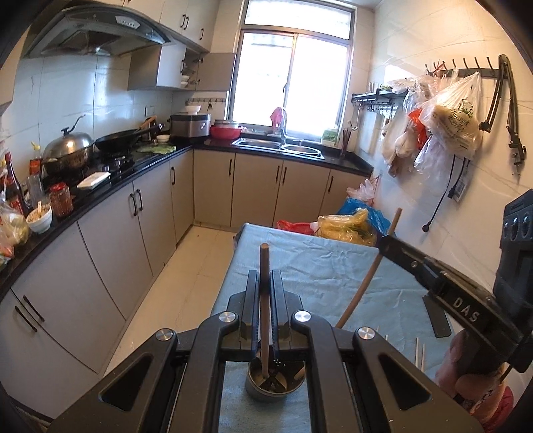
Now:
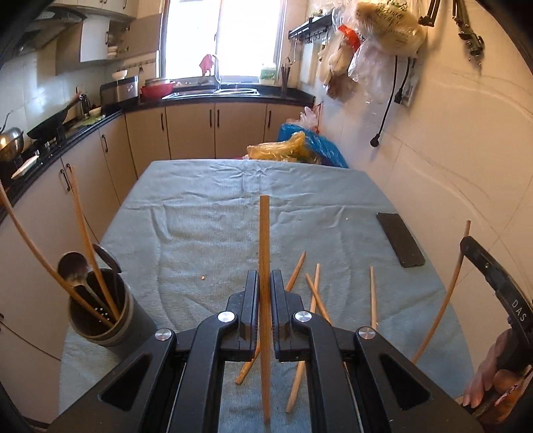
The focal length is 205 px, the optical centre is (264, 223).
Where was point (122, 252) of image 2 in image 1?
hidden
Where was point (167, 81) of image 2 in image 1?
[236, 125]
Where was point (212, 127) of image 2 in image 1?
[277, 183]
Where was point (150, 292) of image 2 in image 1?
hidden
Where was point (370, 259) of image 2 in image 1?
[417, 332]
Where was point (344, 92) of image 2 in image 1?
[404, 173]
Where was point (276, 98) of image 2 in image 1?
[339, 165]
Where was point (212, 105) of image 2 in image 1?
[280, 162]
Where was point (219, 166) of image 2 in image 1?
[311, 244]
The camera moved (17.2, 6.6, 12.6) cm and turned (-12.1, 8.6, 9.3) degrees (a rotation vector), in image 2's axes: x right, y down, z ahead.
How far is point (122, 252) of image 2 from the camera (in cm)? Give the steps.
Match in image 1: hidden, so can't triangulate
Estimated depth ≈ 29.5 cm
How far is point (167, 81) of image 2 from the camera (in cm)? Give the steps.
Match in image 1: (236, 125)
Lens distortion: too large to triangulate
Estimated depth ≈ 127.5 cm
